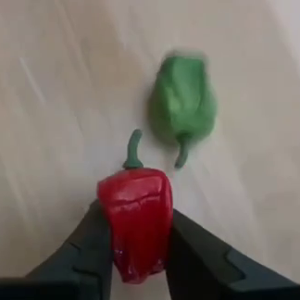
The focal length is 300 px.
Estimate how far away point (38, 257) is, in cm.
11.7
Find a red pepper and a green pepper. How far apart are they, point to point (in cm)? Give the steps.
Red pepper: at (135, 223), depth ≈ 9.0 cm
Green pepper: at (184, 103), depth ≈ 10.9 cm
Gap across the image ≈ 4.5 cm
Depth gap = 10.9 - 9.0 = 1.9 cm
Straight-line distance = √(gap across the image² + depth gap²) = √(4.5² + 1.9²) = 4.9 cm
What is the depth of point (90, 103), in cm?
12.9
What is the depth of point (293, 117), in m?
0.13
